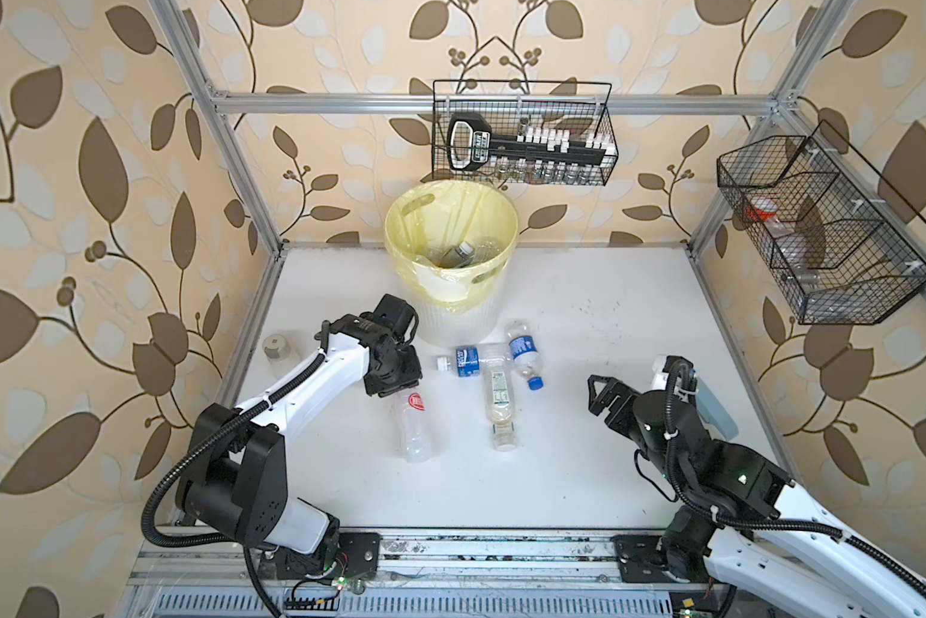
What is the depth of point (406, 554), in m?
0.766
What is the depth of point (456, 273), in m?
0.778
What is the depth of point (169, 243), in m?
0.840
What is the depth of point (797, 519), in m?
0.479
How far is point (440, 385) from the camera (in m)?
0.952
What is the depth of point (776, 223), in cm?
82.8
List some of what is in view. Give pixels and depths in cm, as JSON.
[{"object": "small bottle blue cap", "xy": [524, 351], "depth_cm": 95.5}]
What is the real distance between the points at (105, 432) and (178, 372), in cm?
18.9
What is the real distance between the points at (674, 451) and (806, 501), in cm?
13.8
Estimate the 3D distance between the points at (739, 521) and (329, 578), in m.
0.615
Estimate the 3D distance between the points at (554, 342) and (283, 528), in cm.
67.6
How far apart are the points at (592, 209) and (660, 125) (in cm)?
25.9
